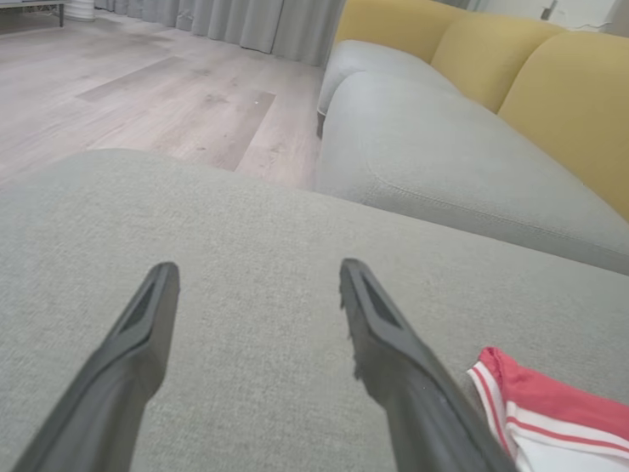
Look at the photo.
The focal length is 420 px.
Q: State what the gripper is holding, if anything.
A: The gripper is not holding anything.
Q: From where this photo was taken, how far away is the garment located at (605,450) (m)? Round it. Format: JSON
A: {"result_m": 0.25}
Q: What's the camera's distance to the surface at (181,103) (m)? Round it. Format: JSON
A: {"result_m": 1.83}
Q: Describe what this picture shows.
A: Two dark gripper fingers reach over a grey upholstered surface with a red and white piece of fabric on it, beside a grey and yellow sofa on a light wood floor.
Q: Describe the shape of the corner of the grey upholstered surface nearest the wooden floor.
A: Smoothly rounded
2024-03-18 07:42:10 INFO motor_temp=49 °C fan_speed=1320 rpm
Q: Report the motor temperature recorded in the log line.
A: The motor temperature is 49 °C.
